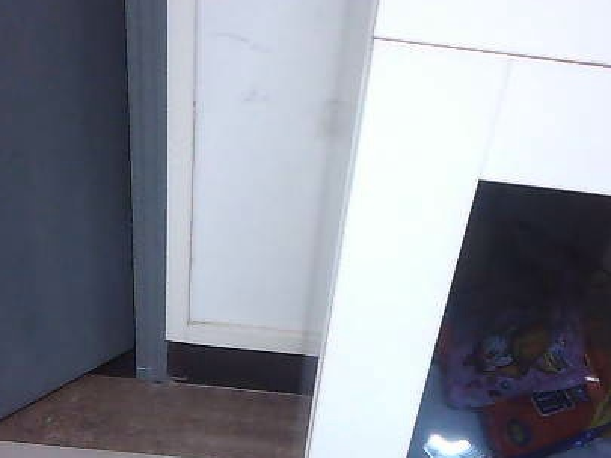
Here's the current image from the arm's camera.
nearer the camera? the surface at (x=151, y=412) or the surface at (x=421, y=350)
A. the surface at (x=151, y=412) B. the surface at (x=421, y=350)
B
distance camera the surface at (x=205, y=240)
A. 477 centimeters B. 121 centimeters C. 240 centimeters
B
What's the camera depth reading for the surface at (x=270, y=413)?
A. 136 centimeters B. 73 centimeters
A
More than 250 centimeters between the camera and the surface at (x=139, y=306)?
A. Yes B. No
B
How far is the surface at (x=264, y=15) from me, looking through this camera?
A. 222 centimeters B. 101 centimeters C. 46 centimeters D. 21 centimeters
B
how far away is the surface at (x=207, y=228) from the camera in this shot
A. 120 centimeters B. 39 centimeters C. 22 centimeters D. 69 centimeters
A
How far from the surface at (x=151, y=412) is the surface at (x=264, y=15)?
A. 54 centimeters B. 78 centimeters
B
